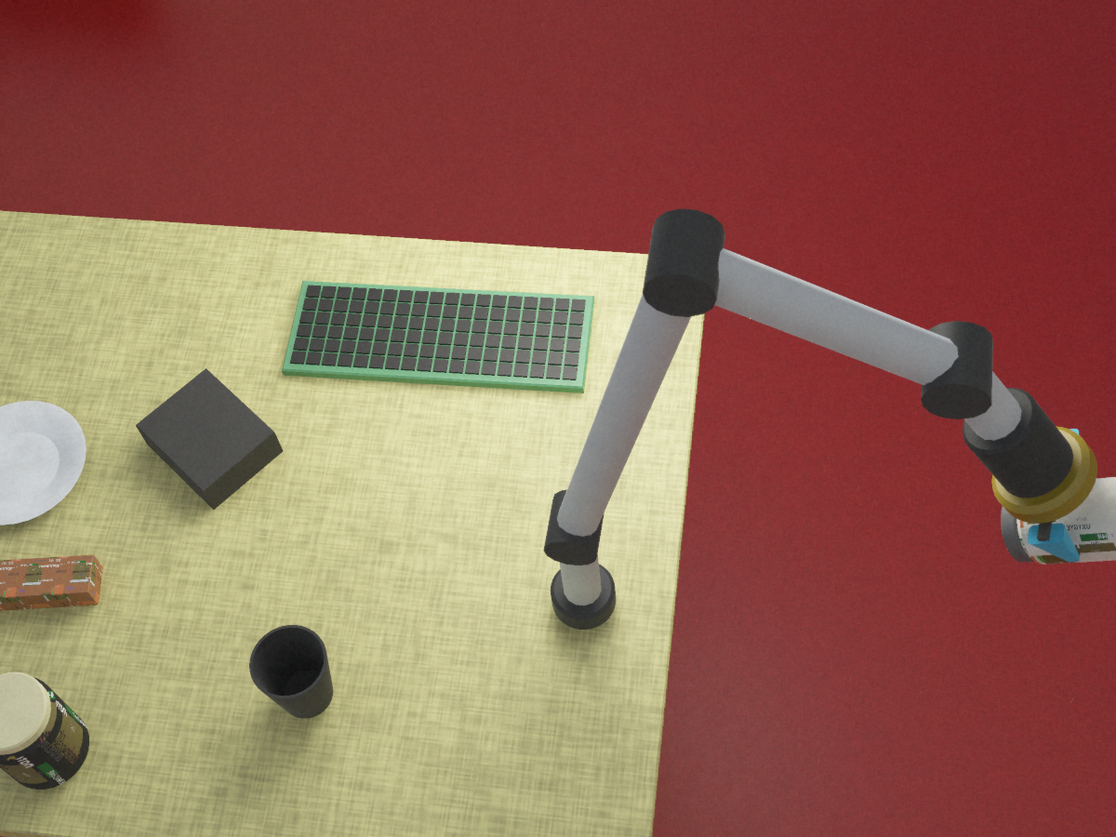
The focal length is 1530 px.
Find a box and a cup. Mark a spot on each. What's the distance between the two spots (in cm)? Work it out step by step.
Box: at (209, 438), depth ≈ 172.6 cm
Cup: at (293, 670), depth ≈ 161.6 cm
Difference across the image ≈ 26.8 cm
Depth difference = 172.6 - 161.6 = 11.0 cm
Total distance = √(difference across the image² + depth difference²) = √(26.8² + 11.0²) = 29.0 cm
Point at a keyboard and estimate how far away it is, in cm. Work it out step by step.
Location: (441, 336)
Edge pixels: (292, 326), (589, 344)
Span in pixels = √((589 - 292)² + (344 - 326)²) = 298 px
Actual span ≈ 35.6 cm
Distance = focal length × actual span / span in pixels = 1530 × 35.6 / 298 = 182.8 cm
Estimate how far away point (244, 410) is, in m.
1.74
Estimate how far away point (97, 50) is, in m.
3.21
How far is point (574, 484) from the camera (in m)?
1.39
